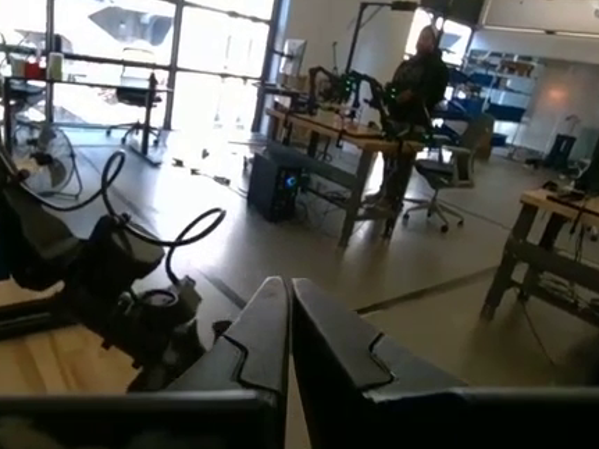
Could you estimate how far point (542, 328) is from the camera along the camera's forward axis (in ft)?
9.805

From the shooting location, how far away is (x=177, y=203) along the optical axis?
369.1cm

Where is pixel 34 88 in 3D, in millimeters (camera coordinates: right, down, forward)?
(-2308, -1187, 3710)

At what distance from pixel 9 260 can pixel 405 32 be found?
4.710m

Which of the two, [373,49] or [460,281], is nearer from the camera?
[460,281]

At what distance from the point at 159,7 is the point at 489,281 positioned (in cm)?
428.2

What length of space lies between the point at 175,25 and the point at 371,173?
3.044 meters

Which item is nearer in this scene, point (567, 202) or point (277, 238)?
point (567, 202)

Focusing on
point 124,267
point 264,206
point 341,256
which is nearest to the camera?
point 124,267

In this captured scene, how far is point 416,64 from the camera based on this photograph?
143.29 inches

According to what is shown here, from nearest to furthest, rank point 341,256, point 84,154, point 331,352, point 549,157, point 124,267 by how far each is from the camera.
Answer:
point 331,352 < point 124,267 < point 341,256 < point 84,154 < point 549,157

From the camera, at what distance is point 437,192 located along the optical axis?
4.845m

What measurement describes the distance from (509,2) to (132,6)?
4.168 metres

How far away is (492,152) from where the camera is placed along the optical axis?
5.560 metres

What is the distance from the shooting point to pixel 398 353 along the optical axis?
0.235 ft

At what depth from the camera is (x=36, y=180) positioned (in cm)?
313.3

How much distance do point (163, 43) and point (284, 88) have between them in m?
1.644

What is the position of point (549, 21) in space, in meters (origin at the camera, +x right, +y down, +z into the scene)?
(2.708, -2.210, 5.174)

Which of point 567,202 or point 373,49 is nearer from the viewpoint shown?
point 567,202

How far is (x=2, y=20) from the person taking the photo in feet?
12.756

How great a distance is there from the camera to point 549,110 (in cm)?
531.3

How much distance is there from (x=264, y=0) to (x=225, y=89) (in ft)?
3.818

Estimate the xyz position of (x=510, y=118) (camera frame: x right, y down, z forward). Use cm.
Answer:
(239.4, -120.7, 540.2)
